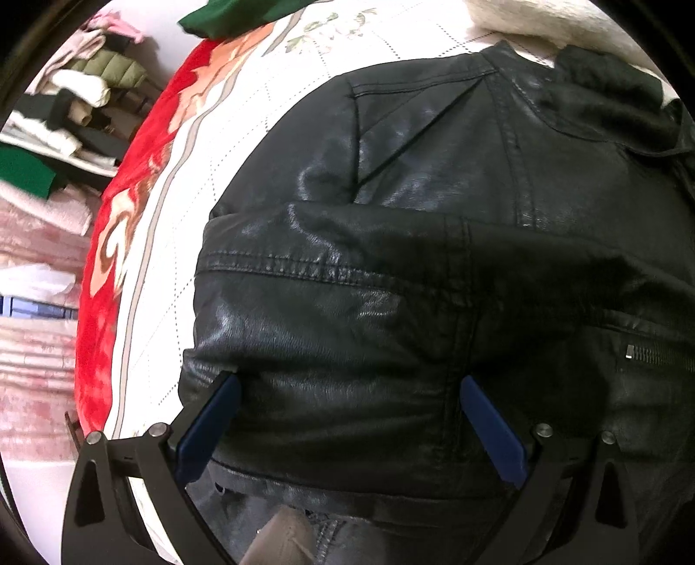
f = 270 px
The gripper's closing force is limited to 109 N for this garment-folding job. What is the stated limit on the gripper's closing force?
109 N

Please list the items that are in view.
Black jacket, gripper jaws, quilted cover, red patterned fabric, piled clothes, pink curtain

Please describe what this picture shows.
A gripper with two dark jaws and blue pads is positioned over a folded black leather-like jacket lying on a white quilted cover with a red patterned edge, while assorted clothes are piled on shelves in the background.

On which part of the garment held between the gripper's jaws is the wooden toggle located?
No wooden toggle is visible; there is a metal zipper.

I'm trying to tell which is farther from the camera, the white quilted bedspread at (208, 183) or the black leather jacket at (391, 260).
The more distant is the white quilted bedspread.

